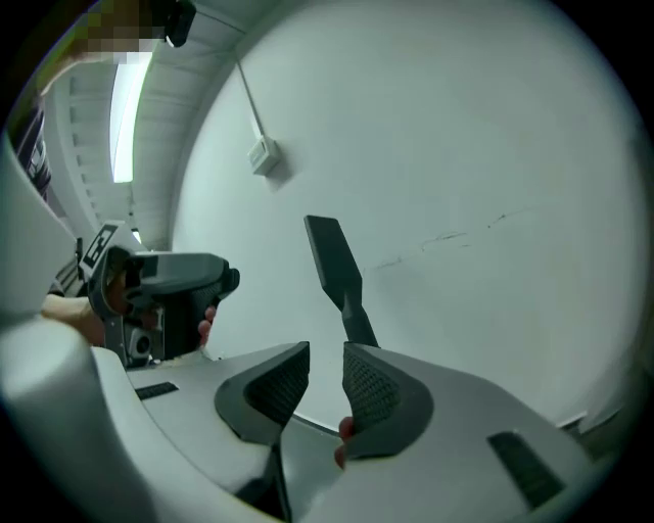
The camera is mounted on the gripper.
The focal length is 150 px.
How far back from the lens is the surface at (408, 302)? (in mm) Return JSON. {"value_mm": 310}
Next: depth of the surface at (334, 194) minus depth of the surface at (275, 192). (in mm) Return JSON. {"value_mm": -91}
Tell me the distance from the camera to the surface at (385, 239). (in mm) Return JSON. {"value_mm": 310}
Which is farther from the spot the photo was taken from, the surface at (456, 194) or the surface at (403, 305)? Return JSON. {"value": "surface at (403, 305)"}
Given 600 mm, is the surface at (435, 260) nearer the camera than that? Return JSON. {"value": true}
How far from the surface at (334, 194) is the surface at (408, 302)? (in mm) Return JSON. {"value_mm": 297}
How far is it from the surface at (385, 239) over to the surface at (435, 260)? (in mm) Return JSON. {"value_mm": 110}
